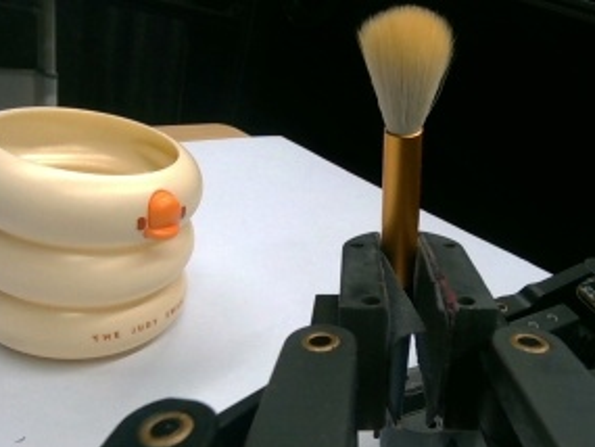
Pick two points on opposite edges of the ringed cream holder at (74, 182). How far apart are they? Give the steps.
Physical span ≈ 12.6 cm
Edge pixels: (73, 109), (73, 358)
Span in the image = 358 - 109 = 249 px
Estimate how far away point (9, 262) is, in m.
0.187
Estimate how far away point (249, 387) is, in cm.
24.4
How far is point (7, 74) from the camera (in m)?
1.419
